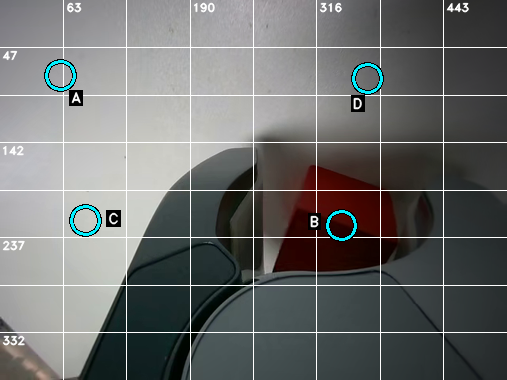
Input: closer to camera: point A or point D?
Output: point D
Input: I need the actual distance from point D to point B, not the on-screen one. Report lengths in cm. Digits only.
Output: 6
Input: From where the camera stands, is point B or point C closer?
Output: point B
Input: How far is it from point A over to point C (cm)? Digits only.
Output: 10
